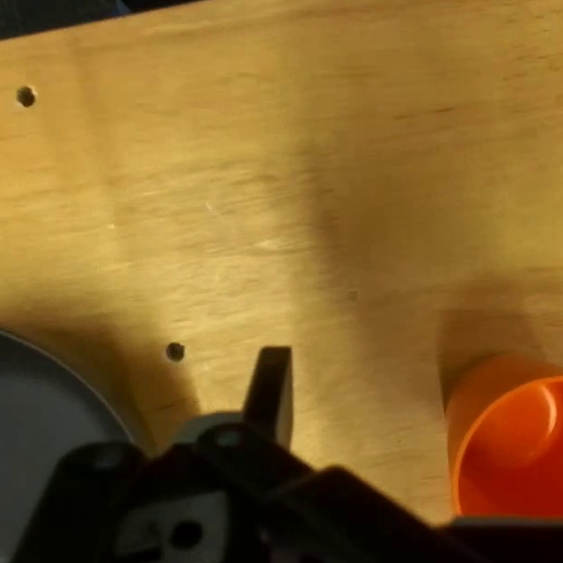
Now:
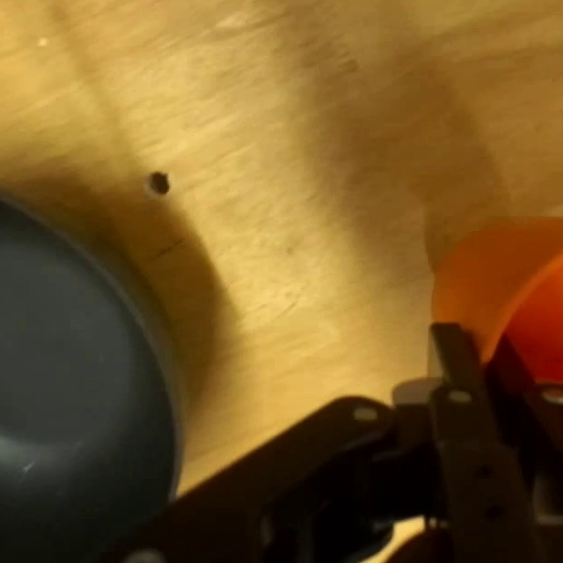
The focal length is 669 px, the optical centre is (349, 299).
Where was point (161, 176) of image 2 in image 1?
[179, 347]
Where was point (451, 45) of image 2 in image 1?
[430, 297]
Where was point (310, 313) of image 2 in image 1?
hidden
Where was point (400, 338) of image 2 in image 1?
hidden
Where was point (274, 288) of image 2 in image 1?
hidden
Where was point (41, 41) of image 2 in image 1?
[110, 225]
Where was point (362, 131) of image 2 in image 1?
[351, 346]
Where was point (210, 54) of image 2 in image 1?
[244, 264]
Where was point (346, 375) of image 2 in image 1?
hidden
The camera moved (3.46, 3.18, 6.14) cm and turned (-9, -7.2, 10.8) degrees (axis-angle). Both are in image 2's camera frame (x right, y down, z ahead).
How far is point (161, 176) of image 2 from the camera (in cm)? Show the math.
In image 1: (179, 347)
Lens distortion: small
Without the rotation = (179, 347) rotated by (9, 7.2, -10.8) degrees = (268, 265)
Parallax in x = 268 - 161 = 107 px
Pixels from centre = 268 - 349 = -81 px
Depth = (focal length * move right - pixels from centre * move ahead) / parallax = (669 * 3.46 - (-81) * 6.14) / 107 = (2314.74 - (-497.34)) / 107 = 2812.08 / 107 = 26.3 cm
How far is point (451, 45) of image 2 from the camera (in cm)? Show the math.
In image 1: (430, 297)
Lens distortion: small
Without the rotation = (430, 297) rotated by (9, 7.2, -10.8) degrees = (507, 166)
Parallax in y = 166 - 45 = 121 px
Pixels from centre = 166 - 299 = -133 px
Depth = (focal length * move down - pixels from centre * move ahead) / parallax = (669 * 3.18 - (-133) * 6.14) / 121 = (2127.42 - (-816.62)) / 121 = 2944.04 / 121 = 24.3 cm
